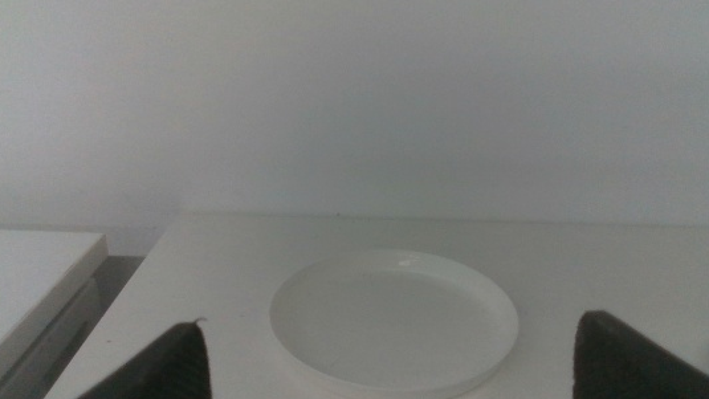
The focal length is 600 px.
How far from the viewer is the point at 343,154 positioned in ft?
2.07

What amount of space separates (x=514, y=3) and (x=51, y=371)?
53.2 cm

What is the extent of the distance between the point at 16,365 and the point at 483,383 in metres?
0.37

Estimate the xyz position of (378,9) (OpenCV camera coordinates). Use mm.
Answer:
(23, -179, 570)

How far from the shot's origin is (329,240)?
24.13 inches

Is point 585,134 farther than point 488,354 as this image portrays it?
Yes

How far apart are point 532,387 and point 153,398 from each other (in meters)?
0.36

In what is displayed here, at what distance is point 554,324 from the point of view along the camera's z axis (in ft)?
1.57

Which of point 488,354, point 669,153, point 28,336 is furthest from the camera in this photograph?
point 669,153

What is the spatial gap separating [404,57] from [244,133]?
181mm

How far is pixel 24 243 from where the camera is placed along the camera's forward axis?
61.7 centimetres

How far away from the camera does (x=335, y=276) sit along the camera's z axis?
1.754 feet

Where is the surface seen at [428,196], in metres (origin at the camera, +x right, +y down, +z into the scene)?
(0.080, -0.003, 0.648)

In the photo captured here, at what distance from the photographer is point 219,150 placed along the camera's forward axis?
634 millimetres

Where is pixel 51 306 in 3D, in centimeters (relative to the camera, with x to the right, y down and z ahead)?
(-26.3, 9.3, 53.1)

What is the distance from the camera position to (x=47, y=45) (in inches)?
23.43

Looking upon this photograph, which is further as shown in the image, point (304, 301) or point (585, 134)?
point (585, 134)

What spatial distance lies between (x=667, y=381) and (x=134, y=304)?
475mm

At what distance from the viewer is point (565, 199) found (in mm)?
645

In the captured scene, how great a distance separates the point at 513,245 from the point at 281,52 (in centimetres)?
30.2

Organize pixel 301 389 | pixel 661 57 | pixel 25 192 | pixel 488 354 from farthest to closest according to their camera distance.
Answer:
1. pixel 25 192
2. pixel 661 57
3. pixel 488 354
4. pixel 301 389

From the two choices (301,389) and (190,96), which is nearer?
(301,389)

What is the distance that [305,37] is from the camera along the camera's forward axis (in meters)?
0.58
